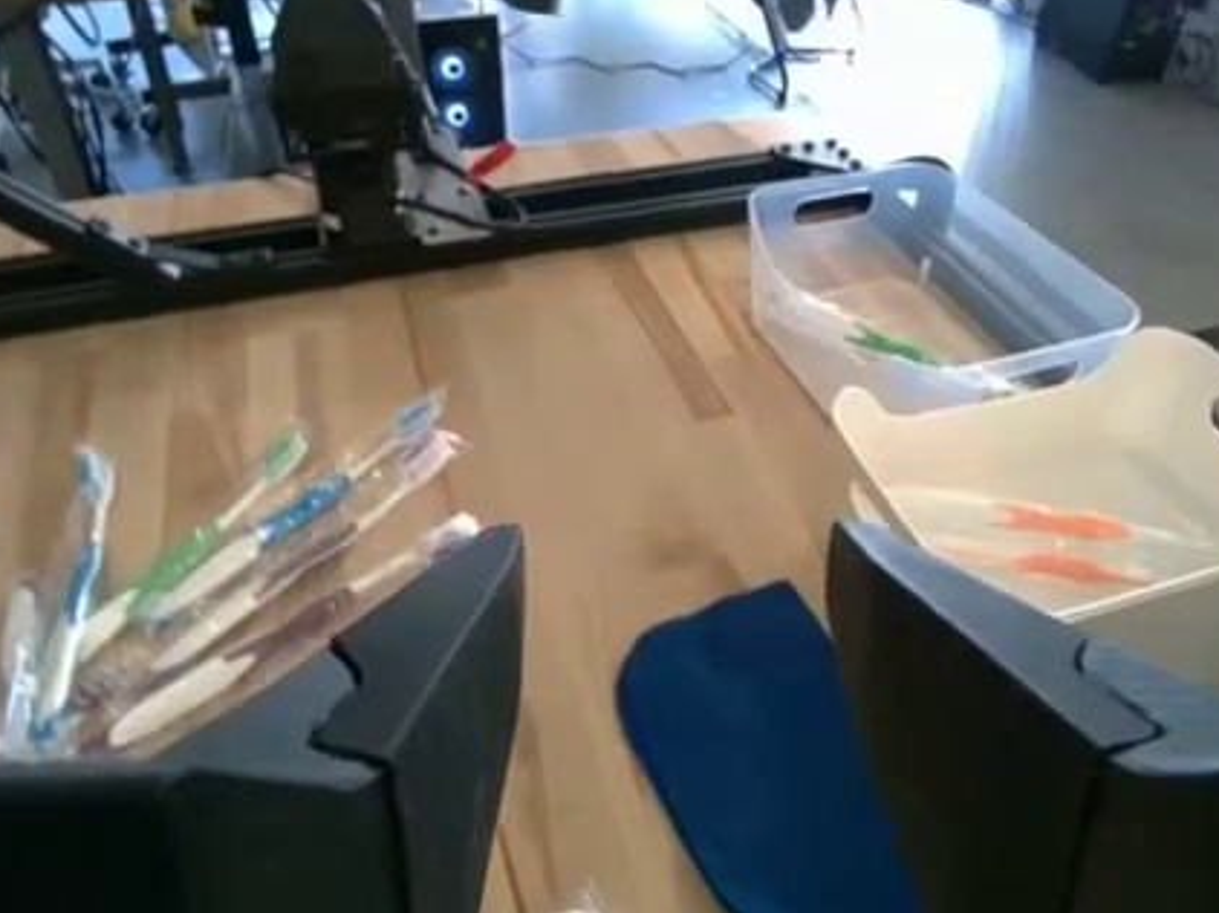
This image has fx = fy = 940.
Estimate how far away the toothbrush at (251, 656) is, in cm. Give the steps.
Real size: about 17.6 cm
Edges: (109, 739), (479, 525)
Size in the image = sqrt((479 - 109)^2 + (739 - 525)^2) = 427 px
Distance = focal length * real size / size in the image = 940 * 17.6 / 427 = 38.7 cm
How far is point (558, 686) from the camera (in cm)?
39.3
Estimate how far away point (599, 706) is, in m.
0.386
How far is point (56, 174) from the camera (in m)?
1.505
